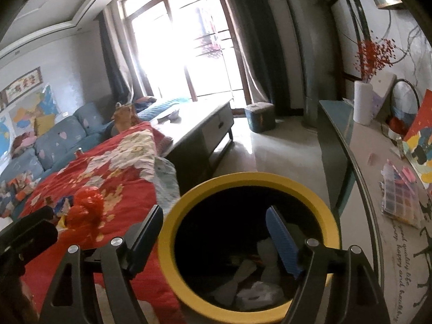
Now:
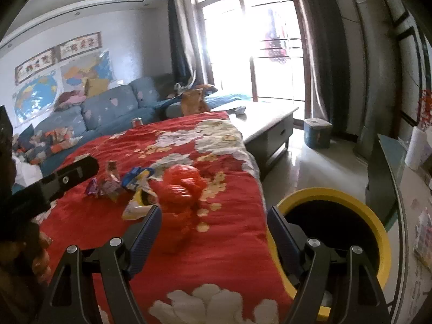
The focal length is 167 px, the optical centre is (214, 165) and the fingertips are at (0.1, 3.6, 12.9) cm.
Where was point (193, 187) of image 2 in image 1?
[89, 204]
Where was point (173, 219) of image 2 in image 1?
[71, 234]
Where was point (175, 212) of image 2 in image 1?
[74, 228]
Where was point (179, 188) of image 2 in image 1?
[78, 207]
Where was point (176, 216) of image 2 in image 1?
[74, 231]
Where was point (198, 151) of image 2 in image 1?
[110, 169]
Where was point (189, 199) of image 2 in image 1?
[85, 215]
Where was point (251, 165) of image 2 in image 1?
[152, 171]
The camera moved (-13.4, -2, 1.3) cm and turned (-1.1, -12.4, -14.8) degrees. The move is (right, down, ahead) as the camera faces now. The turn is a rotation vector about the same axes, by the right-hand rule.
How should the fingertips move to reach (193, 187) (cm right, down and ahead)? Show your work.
Match in image 1: (89, 204)
Lens distortion: too large to triangulate
Estimated depth: about 23.8 cm
Right of the camera = (x - centre x) * depth / focal length = (193 - 214) * 23.8 / 167 = -3.0 cm
Down from the camera = (y - centre y) * depth / focal length = (187 - 165) * 23.8 / 167 = 3.1 cm
From the fingertips = (right, down, depth) - fingertips = (-3.0, 3.1, 23.8) - (0.1, 3.6, 12.9) = (-3.1, -0.5, 10.9) cm
Would the fingertips close on that exact spot? no
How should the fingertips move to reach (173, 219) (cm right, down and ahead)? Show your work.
Match in image 1: (71, 234)
Lens distortion: too large to triangulate
Estimated depth: about 19.0 cm
Right of the camera: about -5.0 cm
Down from the camera: about 6.6 cm
From the fingertips = (right, down, depth) - fingertips = (-5.0, 6.6, 19.0) - (0.1, 3.6, 12.9) = (-5.1, 3.0, 6.1) cm
Would the fingertips close on that exact spot? no
